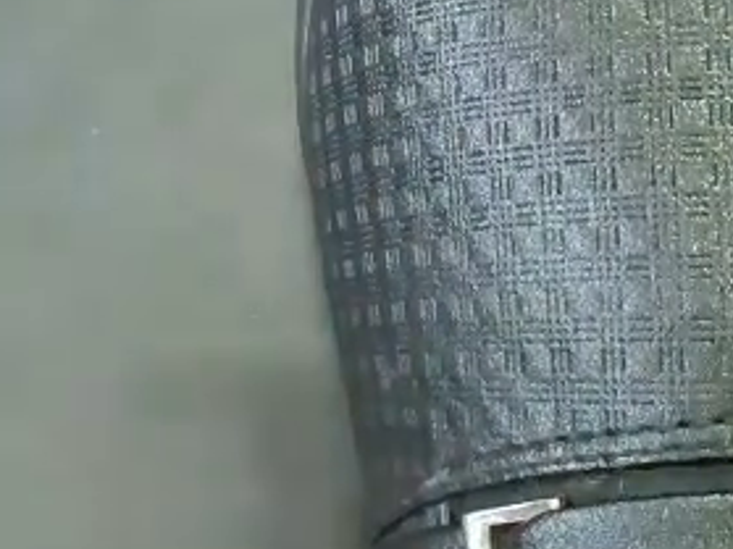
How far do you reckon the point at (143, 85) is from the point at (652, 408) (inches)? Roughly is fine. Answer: 6 inches
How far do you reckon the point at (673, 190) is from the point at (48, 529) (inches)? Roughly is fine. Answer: 7 inches
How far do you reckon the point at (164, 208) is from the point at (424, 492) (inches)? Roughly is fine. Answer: 5 inches
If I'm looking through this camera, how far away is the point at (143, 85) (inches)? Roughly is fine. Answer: 8 inches
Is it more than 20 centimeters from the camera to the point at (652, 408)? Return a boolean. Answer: false
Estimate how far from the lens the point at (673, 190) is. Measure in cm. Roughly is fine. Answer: 7 centimeters
